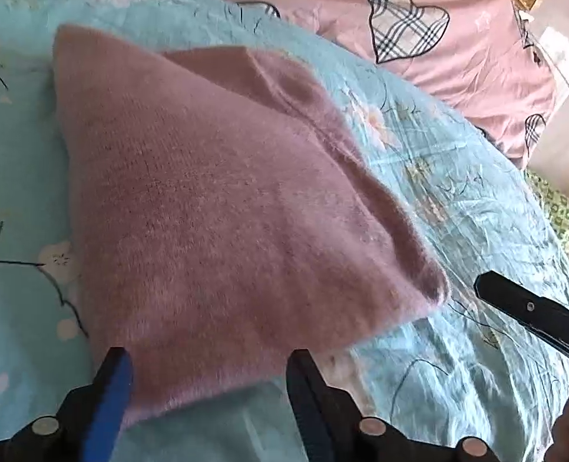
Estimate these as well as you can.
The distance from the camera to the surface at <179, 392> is 13.5 cm.
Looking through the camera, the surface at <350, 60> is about 62.1 cm away.
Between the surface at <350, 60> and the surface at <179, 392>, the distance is 64.3 cm.
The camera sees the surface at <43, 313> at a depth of 14.9 cm.
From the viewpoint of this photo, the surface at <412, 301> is 23.0 cm away.
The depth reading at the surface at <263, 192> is 20.6 cm.
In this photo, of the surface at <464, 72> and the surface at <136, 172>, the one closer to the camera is the surface at <136, 172>.
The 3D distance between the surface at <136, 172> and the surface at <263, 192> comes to 7.1 cm.
